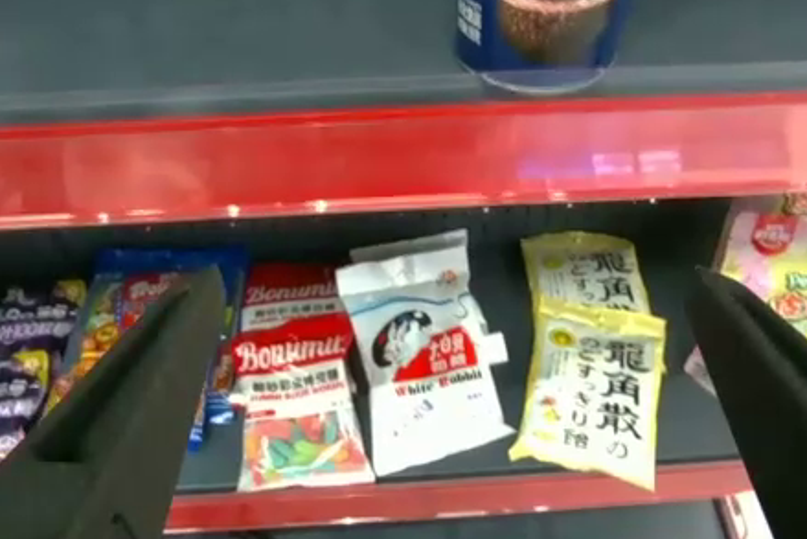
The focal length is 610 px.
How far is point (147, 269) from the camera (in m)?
0.678
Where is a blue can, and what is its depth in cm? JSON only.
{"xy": [543, 21], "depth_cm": 21.3}
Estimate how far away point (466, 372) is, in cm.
59.8
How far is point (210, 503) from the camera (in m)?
0.571
